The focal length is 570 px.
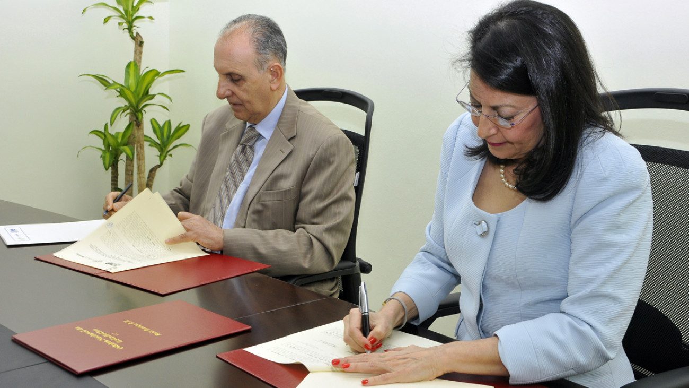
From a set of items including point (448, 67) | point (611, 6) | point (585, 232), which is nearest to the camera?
point (585, 232)

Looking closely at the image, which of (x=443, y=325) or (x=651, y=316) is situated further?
(x=443, y=325)

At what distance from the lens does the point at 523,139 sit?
104cm

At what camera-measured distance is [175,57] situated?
3871 millimetres

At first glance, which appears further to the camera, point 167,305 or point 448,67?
point 448,67

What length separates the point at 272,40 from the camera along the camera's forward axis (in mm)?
1963

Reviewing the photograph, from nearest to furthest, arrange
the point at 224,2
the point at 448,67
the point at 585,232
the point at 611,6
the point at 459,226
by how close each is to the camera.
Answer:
the point at 585,232 → the point at 459,226 → the point at 611,6 → the point at 448,67 → the point at 224,2

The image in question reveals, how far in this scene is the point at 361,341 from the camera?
3.17ft

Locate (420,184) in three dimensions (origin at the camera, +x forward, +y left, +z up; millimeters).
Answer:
(2676, -357, 45)

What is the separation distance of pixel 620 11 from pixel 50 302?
6.62 ft

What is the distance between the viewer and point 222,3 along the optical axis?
139 inches

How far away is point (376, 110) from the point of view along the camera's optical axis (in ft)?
9.23

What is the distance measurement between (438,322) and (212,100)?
2.05 metres

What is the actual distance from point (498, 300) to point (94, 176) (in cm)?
315

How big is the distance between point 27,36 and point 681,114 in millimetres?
3246

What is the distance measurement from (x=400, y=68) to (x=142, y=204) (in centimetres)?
152

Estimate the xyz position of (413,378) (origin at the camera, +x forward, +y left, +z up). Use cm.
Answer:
(87, -11, -28)

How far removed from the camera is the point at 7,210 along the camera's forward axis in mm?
2029

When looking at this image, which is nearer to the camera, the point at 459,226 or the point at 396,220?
the point at 459,226

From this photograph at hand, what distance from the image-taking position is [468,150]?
4.13 feet

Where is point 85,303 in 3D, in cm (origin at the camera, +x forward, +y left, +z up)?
(115, 53, -22)

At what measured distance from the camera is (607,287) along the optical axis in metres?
0.94

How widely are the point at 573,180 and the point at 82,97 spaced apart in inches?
127
